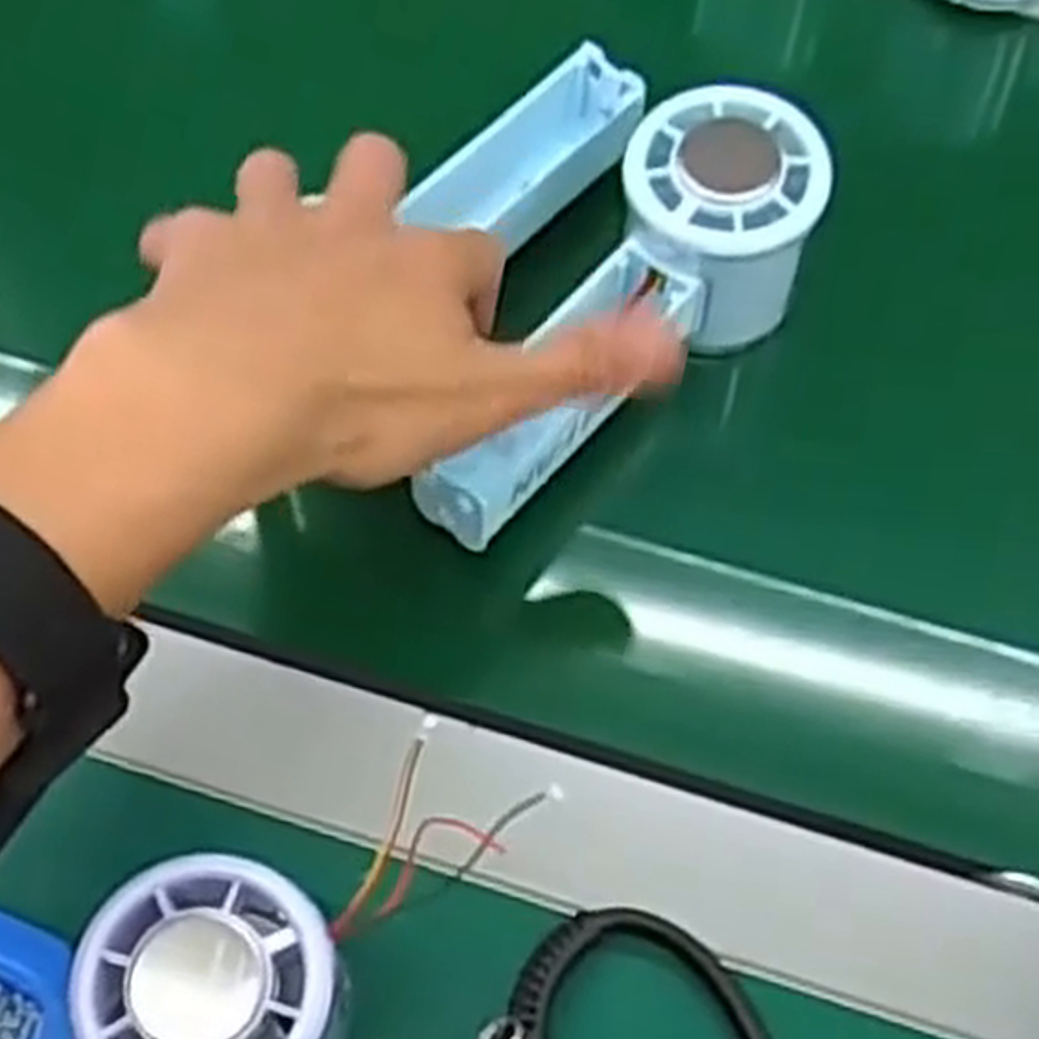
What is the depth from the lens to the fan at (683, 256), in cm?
42.8
